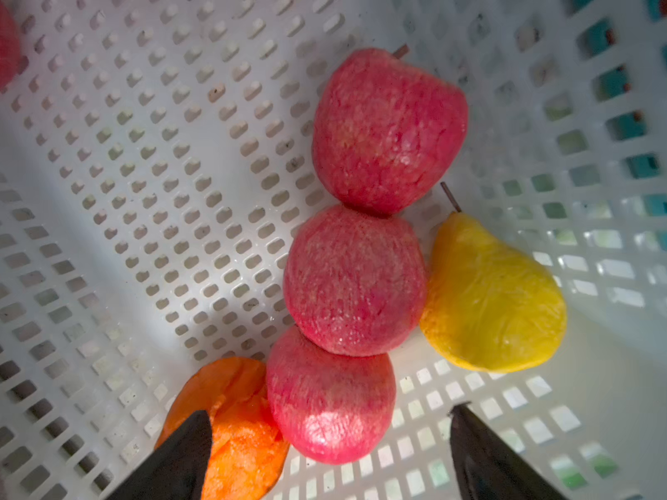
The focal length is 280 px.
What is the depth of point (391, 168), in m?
0.10
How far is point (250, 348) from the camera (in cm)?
17.4
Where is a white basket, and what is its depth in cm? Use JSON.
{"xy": [136, 181], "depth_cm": 15.7}
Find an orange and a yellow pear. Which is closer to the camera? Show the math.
Orange: at (239, 428), depth: about 12.2 cm
Yellow pear: at (490, 298), depth: about 10.2 cm
Comparison: 10.2 < 12.2
Closer: yellow pear
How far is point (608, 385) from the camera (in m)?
0.10
